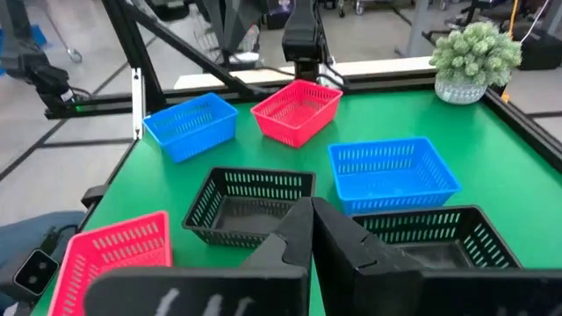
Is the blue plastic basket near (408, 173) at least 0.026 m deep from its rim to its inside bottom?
yes
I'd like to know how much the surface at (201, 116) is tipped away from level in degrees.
80
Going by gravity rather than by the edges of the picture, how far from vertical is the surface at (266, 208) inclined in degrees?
89
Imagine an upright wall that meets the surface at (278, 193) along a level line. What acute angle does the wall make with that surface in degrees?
12
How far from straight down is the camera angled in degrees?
50
